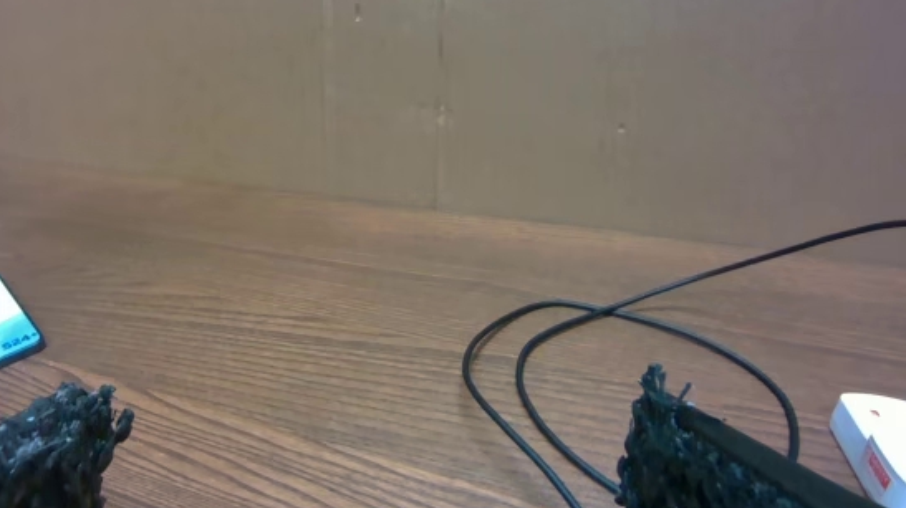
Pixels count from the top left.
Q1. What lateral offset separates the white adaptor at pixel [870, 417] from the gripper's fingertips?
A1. 28.3 cm right

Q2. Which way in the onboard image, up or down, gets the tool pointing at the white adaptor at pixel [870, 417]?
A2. Down

